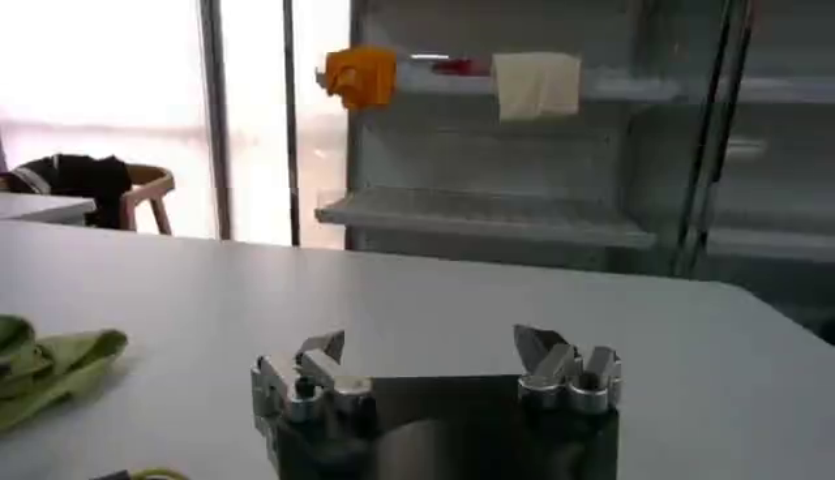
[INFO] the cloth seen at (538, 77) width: 19.4 centimetres
